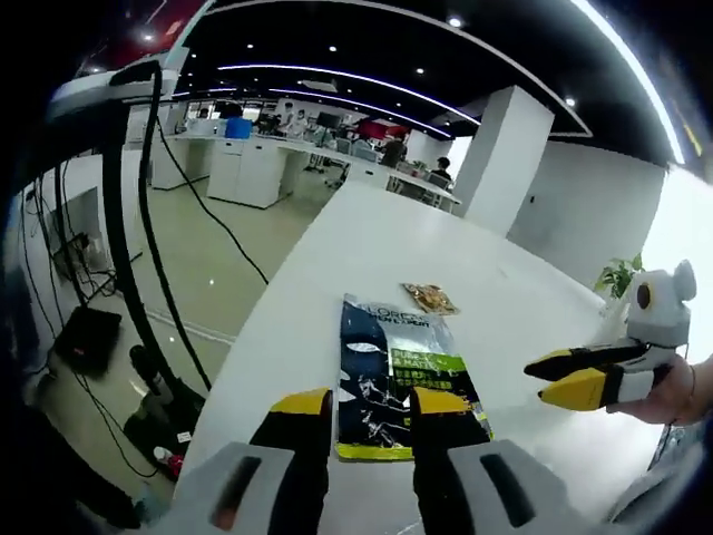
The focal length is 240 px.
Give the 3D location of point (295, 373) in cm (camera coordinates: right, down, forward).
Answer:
(-4.9, 6.3, 14.8)

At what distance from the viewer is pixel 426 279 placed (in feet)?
1.097

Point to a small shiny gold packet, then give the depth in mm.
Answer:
(430, 298), 291 mm

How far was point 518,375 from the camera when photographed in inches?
8.23

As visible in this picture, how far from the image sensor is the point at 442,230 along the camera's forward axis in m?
0.645

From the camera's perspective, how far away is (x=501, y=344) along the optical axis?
0.819 feet

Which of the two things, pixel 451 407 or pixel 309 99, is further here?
pixel 309 99

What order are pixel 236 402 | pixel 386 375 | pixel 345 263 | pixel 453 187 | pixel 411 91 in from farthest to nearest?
pixel 411 91
pixel 453 187
pixel 345 263
pixel 386 375
pixel 236 402

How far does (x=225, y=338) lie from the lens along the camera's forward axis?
3.149 feet

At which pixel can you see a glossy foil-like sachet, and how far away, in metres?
[402, 378], 0.172 metres

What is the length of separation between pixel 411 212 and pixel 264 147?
2.127m

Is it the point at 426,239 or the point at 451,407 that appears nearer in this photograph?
the point at 451,407

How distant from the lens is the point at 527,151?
6.609 feet

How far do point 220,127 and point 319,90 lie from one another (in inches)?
141.14

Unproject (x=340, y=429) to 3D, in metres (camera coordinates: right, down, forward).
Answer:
(-0.016, 0.090, 0.122)

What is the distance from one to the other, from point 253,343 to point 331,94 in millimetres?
6288

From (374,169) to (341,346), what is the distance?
224.9cm

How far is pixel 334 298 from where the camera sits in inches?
9.16

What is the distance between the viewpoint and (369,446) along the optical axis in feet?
0.385

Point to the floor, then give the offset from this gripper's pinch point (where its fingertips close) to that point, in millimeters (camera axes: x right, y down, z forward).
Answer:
[212,255], offset (-1113, -239, 1297)

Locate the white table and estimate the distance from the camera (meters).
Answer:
(369,240), 0.396 meters
